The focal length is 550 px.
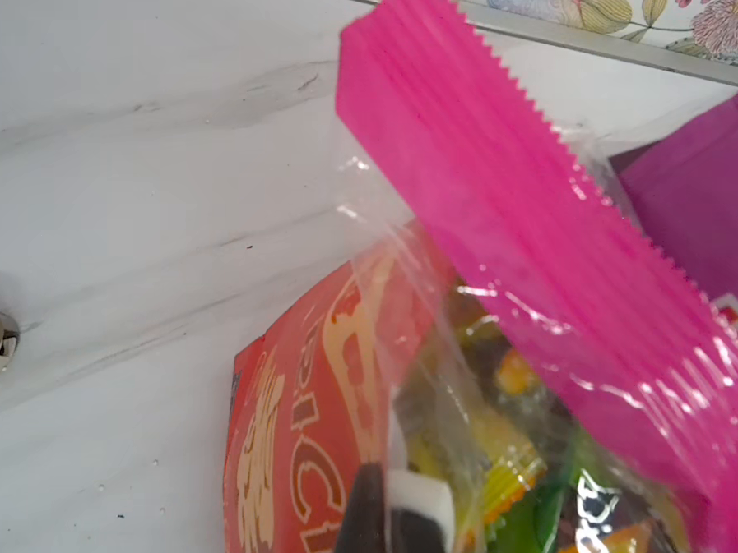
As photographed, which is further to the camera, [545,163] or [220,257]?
[220,257]

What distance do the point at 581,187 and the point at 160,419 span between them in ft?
0.981

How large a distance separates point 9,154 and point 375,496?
0.337 metres

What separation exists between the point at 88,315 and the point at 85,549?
108mm

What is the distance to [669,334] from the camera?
2.73 inches

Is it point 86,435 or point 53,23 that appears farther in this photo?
point 53,23

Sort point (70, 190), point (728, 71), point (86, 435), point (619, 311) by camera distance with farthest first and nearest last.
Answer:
point (728, 71)
point (70, 190)
point (86, 435)
point (619, 311)

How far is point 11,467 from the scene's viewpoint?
29.9cm

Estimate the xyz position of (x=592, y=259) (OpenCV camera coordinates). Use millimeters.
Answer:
(28, -2, 69)

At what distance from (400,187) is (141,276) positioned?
293 millimetres

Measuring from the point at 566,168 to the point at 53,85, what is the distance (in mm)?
372

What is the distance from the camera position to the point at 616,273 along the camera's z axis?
6.9 cm

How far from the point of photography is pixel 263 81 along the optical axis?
0.386 metres

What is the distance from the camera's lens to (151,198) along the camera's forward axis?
347 mm

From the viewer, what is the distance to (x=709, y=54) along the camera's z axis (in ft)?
1.827

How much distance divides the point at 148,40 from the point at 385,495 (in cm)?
37.0

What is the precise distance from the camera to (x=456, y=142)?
0.071 metres

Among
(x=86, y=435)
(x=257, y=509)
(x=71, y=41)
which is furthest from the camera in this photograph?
(x=71, y=41)

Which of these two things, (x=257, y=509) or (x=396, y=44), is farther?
(x=257, y=509)

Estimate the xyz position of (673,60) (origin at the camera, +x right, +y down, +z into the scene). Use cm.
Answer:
(31.4, -20.9, 53.3)

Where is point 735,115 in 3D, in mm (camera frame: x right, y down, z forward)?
(75, -31, 107)

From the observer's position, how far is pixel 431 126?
0.234 ft

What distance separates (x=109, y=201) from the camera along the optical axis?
13.38 inches
